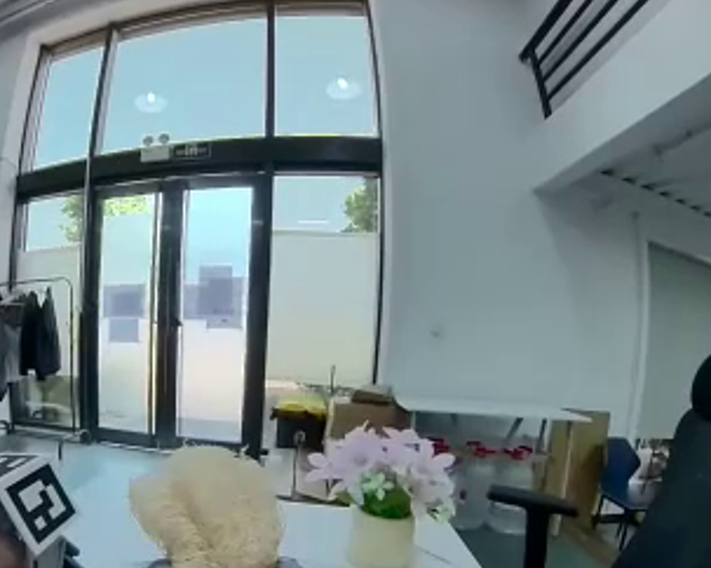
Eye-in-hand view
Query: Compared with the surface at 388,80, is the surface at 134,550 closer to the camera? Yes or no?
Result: Yes.
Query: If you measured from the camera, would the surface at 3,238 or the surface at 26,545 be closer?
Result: That's the surface at 26,545.
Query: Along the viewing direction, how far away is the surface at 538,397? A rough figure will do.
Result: Somewhere near 9 feet.
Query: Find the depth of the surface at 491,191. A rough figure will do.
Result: 10 feet or so.
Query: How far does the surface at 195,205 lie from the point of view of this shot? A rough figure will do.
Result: Close to 9 feet.
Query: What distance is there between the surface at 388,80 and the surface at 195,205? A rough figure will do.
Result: About 6 feet.
